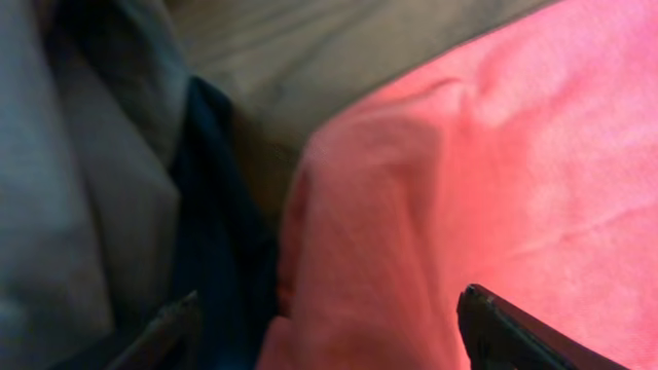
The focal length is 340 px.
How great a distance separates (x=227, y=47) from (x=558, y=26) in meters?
0.151

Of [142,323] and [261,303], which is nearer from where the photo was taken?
[142,323]

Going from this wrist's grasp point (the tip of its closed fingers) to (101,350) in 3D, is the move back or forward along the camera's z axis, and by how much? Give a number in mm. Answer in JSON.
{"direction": "back", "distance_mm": 35}

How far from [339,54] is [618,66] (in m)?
0.114

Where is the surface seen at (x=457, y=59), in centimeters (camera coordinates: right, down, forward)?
(5.4, -5.5, 14.4)

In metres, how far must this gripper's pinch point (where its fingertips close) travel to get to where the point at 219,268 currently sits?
0.044

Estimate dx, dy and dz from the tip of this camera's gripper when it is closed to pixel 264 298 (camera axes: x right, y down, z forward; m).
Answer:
(-0.024, 0.009, 0.031)

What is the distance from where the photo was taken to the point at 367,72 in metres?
0.153

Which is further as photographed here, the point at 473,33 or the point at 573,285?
the point at 473,33

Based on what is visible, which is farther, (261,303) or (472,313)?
(261,303)

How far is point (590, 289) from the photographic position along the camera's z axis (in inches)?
4.88

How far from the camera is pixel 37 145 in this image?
6.4 centimetres

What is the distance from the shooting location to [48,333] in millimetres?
63

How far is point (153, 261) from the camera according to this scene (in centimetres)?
8.9

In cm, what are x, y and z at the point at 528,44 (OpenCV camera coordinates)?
(8.2, -5.9, 13.8)

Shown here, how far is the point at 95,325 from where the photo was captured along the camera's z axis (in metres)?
0.067

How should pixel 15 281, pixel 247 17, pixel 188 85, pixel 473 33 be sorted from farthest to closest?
1. pixel 247 17
2. pixel 473 33
3. pixel 188 85
4. pixel 15 281

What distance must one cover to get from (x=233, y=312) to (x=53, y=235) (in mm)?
65

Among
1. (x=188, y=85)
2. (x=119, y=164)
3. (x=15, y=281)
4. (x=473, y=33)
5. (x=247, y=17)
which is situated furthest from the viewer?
(x=247, y=17)

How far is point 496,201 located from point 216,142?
0.113 meters

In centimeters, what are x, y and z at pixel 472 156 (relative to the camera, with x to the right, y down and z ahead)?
(5.7, -1.2, 13.5)

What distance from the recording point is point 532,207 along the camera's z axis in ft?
0.429

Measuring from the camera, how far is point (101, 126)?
0.269 feet

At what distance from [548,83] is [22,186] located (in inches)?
6.65

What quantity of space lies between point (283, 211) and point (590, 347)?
0.130 m

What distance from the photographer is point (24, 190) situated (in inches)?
2.45

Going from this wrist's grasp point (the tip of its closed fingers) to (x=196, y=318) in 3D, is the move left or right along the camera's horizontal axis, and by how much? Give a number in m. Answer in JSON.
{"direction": "left", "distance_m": 0.038}
